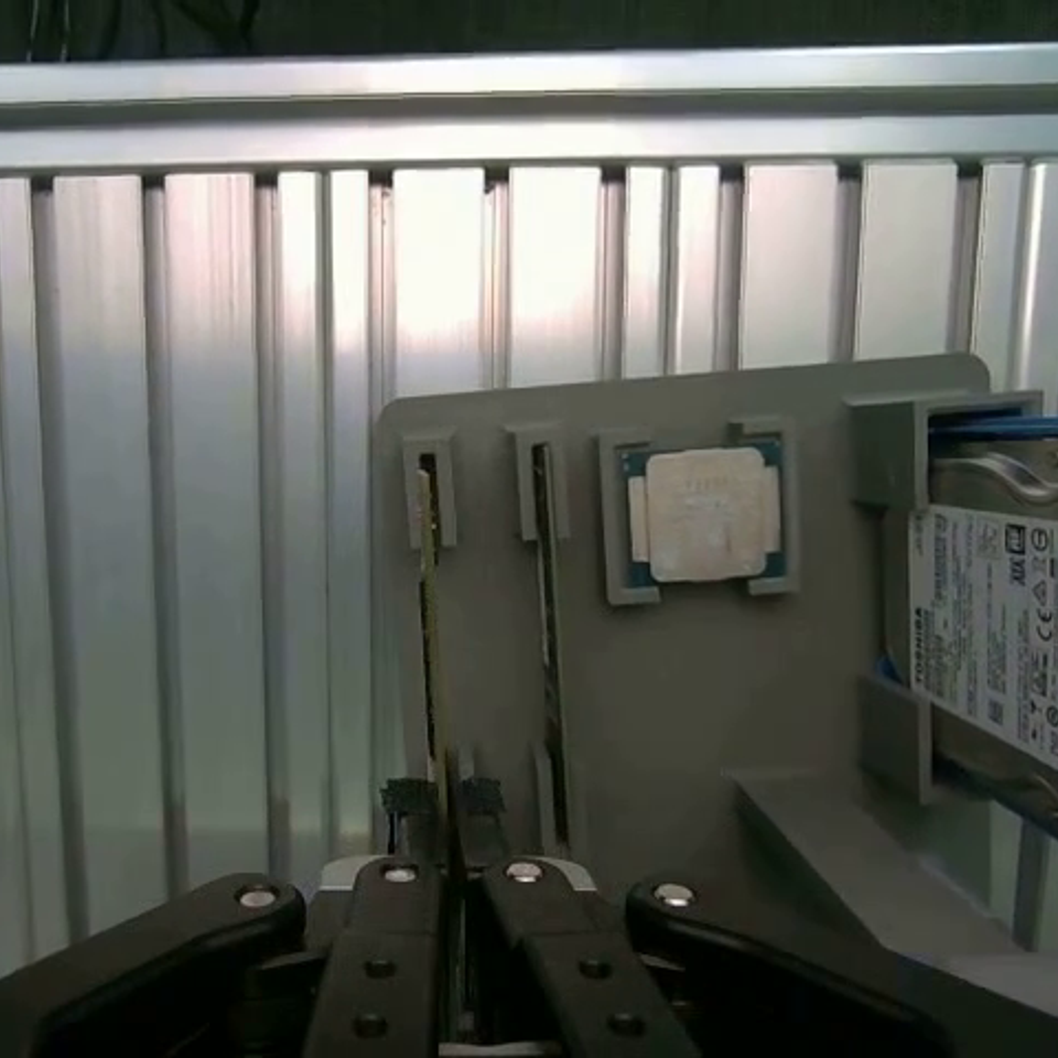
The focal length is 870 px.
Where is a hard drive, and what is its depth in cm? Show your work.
Pixel: (1001, 638)
Endpoints: (997, 417), (997, 799)
Apparent size = 799 − 417 = 382 px
Actual size ≈ 10.8 cm
Depth = focal length × actual size ÷ apparent size = 870 × 10.8 ÷ 382 = 24.6 cm
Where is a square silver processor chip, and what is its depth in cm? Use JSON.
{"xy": [704, 519], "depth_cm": 28.5}
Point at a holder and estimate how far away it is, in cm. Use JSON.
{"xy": [688, 708], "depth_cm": 30.4}
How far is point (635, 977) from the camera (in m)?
0.082
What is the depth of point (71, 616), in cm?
32.0
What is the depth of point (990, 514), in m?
0.230
